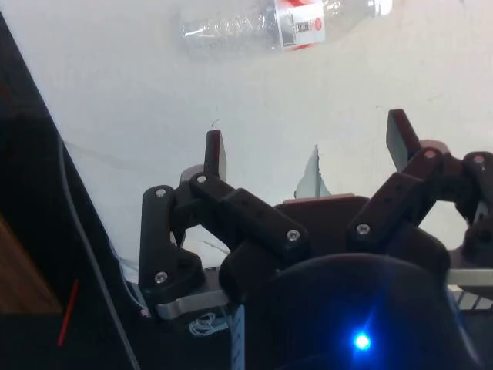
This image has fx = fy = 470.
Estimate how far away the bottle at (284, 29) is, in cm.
56.5
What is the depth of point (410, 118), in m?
0.660
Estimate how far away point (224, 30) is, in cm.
56.5
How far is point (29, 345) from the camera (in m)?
1.091
